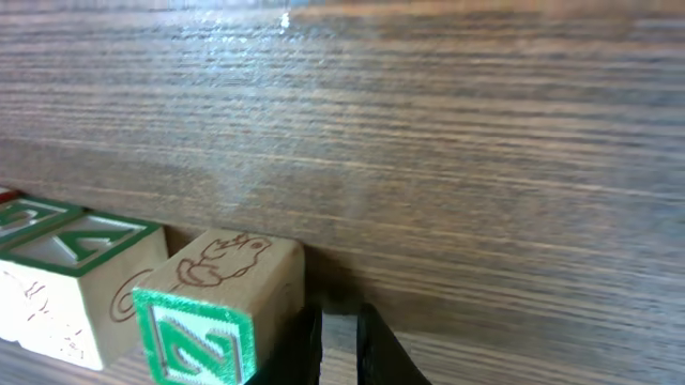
What's the camera's distance to the green-faced cube seen at (x=214, y=310) (centimetres)? Reply in plain English. Answer: The depth is 7.2 centimetres.
How far does the camera sit from point (x=645, y=259) (centimetres)? Reply in plain English. Answer: I'd estimate 7.3 centimetres.
Given 10 centimetres, is point (x=637, y=88) nearer the camera than that? (Y/N) Answer: Y
